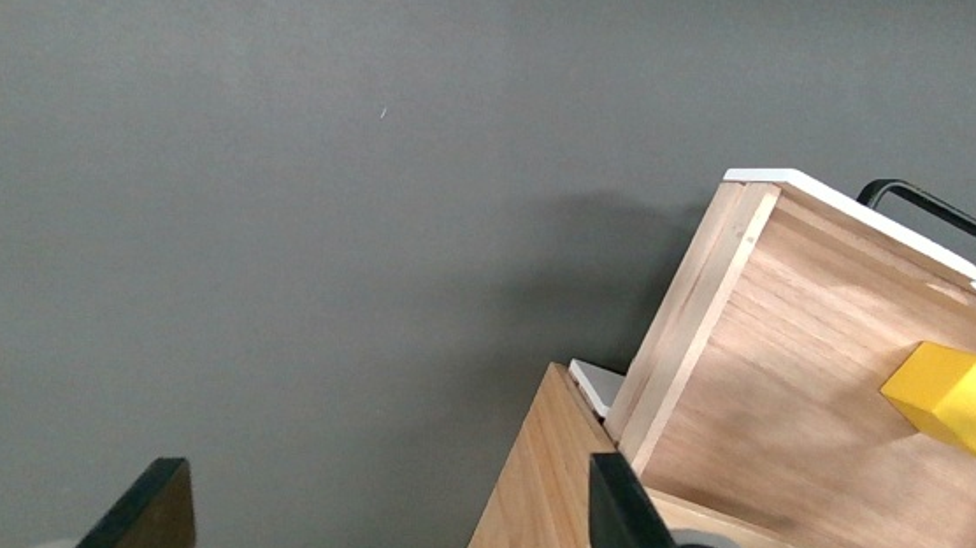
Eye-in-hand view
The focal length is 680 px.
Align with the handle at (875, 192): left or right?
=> right
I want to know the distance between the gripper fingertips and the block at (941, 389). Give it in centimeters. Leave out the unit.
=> 43.9
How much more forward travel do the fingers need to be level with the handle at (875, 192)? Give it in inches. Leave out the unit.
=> 11.0
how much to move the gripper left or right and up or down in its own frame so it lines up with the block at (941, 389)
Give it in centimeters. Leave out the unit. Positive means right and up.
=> (33.9, -5.7)
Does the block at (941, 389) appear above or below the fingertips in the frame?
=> above
